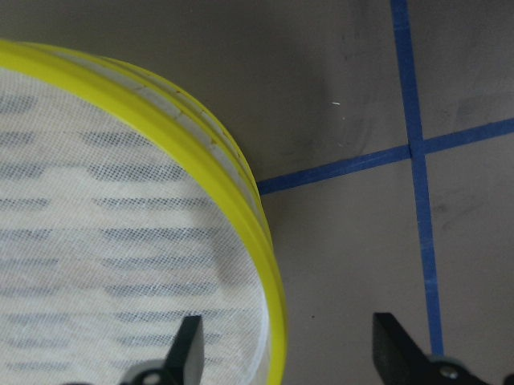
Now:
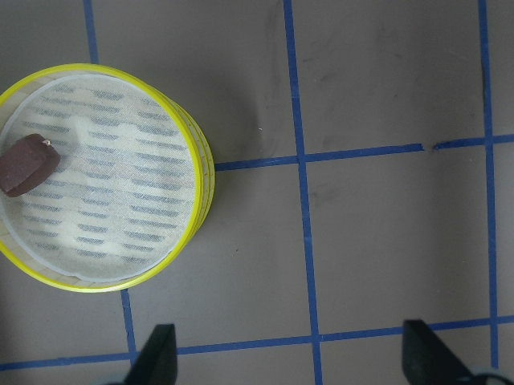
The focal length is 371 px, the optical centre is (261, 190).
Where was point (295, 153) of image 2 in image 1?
[404, 140]
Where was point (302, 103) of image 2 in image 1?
[415, 40]
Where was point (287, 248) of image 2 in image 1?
[396, 300]
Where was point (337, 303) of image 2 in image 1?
[477, 363]
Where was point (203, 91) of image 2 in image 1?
[213, 42]
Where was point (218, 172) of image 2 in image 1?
[264, 196]
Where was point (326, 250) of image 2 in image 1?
[461, 293]
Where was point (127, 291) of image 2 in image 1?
out of view
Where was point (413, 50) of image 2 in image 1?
out of view
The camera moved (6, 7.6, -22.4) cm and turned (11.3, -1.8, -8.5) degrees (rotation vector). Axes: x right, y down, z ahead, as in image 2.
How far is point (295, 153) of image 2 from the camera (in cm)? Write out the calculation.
Match in image 1: (404, 140)
Lens distortion: small
Corrected for the turn = (404, 140) rotated by (-11.3, 1.8, 8.5) degrees = (418, 236)
Disparity in x = 418 − 295 = 123 px
Pixels from centre = 418 − 261 = 157 px
Depth = (focal length × move right − pixels from centre × move ahead) ÷ disparity = (371 × 6 − 157 × (-22.4)) ÷ 123 = (2226 − (-3516.8)) ÷ 123 = 5742.8 ÷ 123 = 46.7 cm
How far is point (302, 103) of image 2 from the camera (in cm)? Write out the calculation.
Match in image 1: (415, 40)
Lens distortion: small
Corrected for the turn = (415, 40) rotated by (-11.3, 1.8, 8.5) degrees = (435, 142)
Disparity in x = 435 − 302 = 133 px
Pixels from centre = 435 − 261 = 174 px
Depth = (focal length × move right − pixels from centre × move ahead) ÷ disparity = (371 × 6 − 174 × (-22.4)) ÷ 133 = (2226 − (-3897.6)) ÷ 133 = 6123.6 ÷ 133 = 46.0 cm
